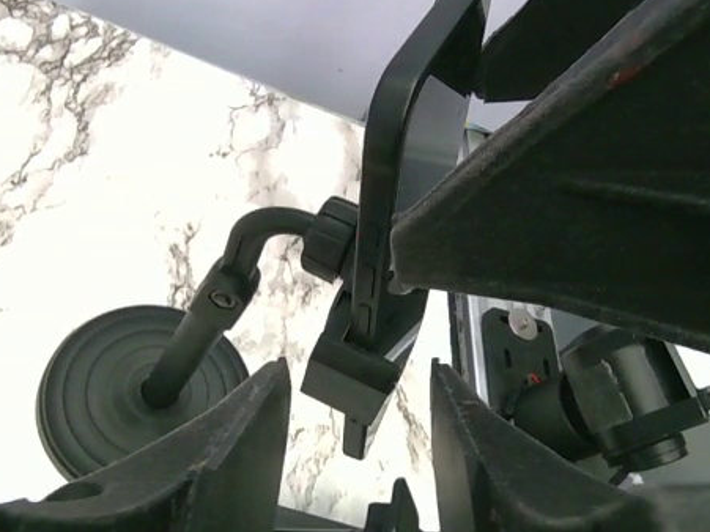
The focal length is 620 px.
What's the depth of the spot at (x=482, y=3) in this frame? ~14.7 centimetres
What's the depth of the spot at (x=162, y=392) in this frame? ~31.7 centimetres
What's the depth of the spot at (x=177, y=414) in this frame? ~33.6 centimetres
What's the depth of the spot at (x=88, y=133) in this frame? ~41.2 centimetres
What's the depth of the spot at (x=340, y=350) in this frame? ~16.0 centimetres
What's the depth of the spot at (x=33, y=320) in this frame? ~33.7 centimetres
